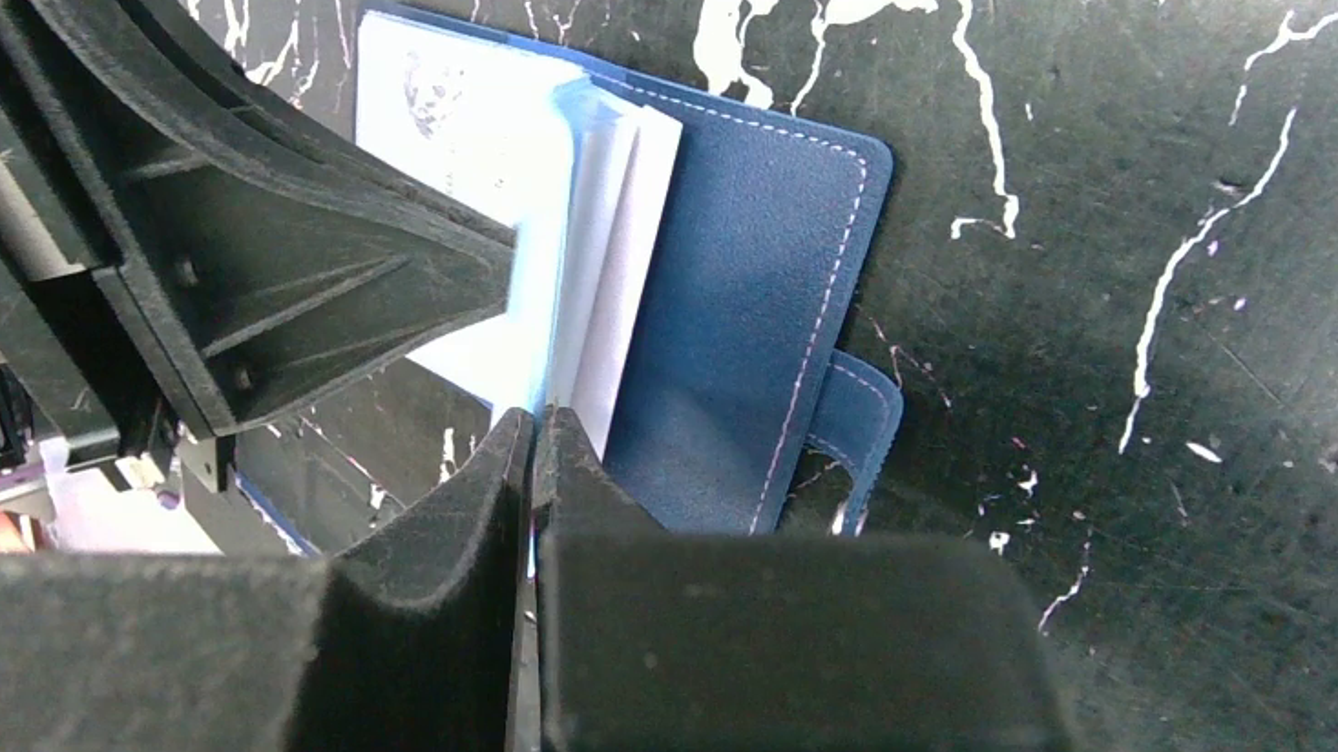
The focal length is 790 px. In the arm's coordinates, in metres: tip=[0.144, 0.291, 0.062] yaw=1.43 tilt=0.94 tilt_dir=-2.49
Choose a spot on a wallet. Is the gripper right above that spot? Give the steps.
Wallet: at (743, 391)
Going straight down, the gripper lands at: (678, 370)
Gap right in the picture ≈ 0.016 m
Gap up in the picture ≈ -0.002 m
Picture right, in the arm's axes = (cos(yaw), sin(yaw)) = (cos(1.43), sin(1.43)) = (0.140, 0.990)
Picture up, in the arm's axes = (-sin(yaw), cos(yaw)) = (-0.990, 0.140)
Move = gap right × picture right + gap up × picture up = 0.016 × (0.140, 0.990) + (-0.002) × (-0.990, 0.140) = (0.004, 0.016) m
New position = tip + move = (0.144, 0.291) + (0.004, 0.016) = (0.148, 0.307) m
Length of the move = √(0.004² + 0.016²) = 0.016 m
Lined up (within 0.02 m)? 0.016 < 0.02, so yes
